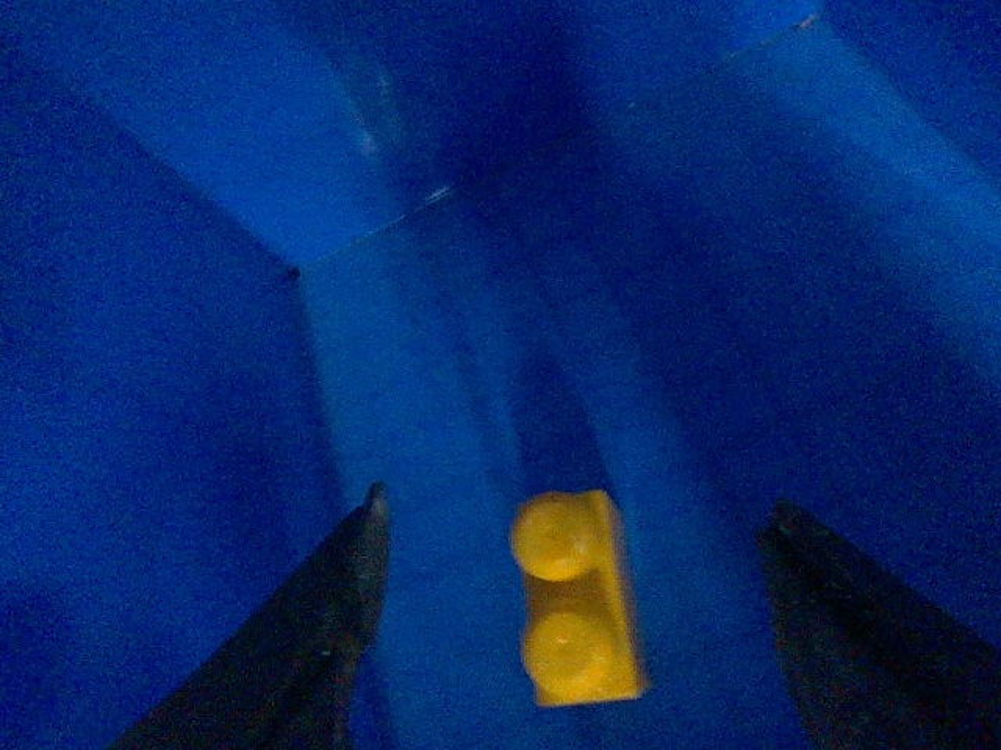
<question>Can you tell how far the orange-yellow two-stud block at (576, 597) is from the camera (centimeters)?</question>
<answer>20 centimeters</answer>
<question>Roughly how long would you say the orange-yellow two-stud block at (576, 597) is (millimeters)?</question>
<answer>65 millimeters</answer>
